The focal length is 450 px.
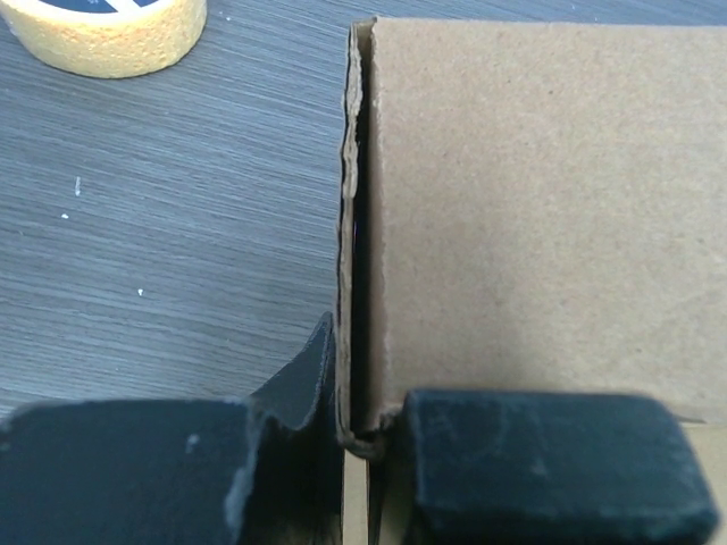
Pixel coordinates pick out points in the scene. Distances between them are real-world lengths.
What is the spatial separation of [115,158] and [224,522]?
0.25 metres

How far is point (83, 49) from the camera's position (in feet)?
0.75

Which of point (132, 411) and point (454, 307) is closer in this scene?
point (132, 411)

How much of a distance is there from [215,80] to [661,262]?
26.6 cm

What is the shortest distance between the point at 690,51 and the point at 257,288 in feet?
0.63

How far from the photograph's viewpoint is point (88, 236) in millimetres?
219

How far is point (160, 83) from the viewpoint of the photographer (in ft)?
0.84

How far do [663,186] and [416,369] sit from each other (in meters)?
0.05

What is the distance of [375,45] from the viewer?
76 mm

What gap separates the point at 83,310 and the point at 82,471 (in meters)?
0.21

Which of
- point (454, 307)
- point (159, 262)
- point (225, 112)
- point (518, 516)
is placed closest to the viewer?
point (518, 516)

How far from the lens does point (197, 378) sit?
20.8 cm

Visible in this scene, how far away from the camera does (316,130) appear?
0.27m

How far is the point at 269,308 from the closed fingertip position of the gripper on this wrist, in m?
0.09

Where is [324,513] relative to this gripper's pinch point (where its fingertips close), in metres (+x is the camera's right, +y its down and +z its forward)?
(-0.003, 0.018, -0.082)

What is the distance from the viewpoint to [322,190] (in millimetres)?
254

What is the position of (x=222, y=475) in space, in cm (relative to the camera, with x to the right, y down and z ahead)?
(-1.0, 1.4, 3.0)

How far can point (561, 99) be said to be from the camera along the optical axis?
7.4 centimetres

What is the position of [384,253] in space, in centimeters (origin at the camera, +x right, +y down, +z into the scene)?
(0.3, -0.3, 6.5)

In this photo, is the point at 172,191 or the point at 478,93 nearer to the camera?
the point at 478,93

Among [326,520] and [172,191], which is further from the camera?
[172,191]

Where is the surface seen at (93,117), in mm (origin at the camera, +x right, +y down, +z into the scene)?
(-148, -86, 241)

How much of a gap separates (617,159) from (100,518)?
0.08 meters

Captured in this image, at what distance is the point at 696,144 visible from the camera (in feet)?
0.24

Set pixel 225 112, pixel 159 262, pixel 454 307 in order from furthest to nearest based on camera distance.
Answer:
pixel 225 112
pixel 159 262
pixel 454 307

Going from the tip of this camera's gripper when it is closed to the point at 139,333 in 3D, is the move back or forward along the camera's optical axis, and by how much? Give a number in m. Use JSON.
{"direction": "forward", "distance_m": 0.060}

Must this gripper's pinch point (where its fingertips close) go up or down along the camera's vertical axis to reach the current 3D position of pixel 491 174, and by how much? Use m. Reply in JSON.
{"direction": "up", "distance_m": 0.034}
